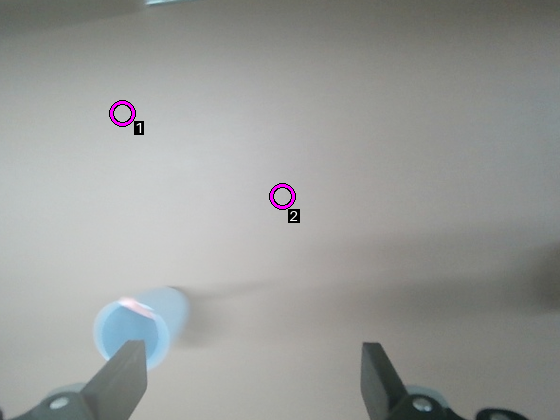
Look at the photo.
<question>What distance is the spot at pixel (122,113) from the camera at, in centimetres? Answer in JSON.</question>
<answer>{"value_cm": 48.5}</answer>
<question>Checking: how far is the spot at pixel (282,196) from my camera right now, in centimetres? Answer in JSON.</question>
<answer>{"value_cm": 47.1}</answer>
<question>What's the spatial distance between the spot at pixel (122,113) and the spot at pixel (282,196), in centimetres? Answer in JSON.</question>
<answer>{"value_cm": 23.9}</answer>
